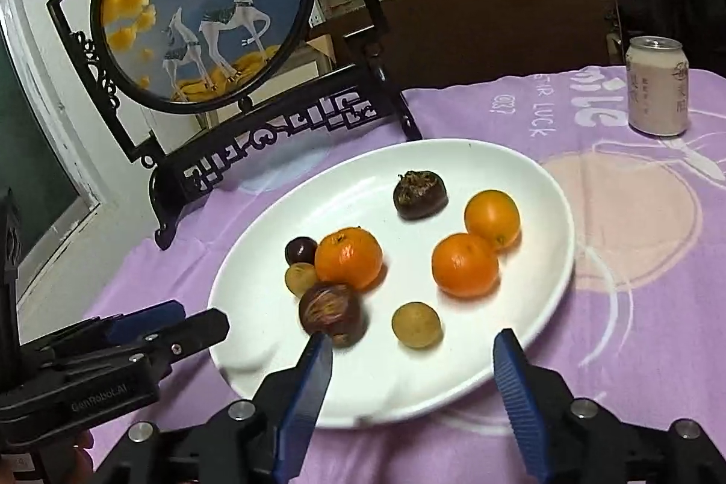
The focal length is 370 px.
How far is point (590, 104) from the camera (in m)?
0.373
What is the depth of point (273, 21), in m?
0.359
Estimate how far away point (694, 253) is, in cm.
18.4
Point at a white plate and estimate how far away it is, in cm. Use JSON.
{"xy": [381, 382], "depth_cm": 18.9}
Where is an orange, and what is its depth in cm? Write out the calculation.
Location: (465, 265)
Opposite edges: (431, 265), (498, 265)
Span in the image = 498 - 431 = 67 px
True span ~ 3.8 cm
Depth = focal length * true span / span in the image = 370 * 3.8 / 67 = 21.0 cm
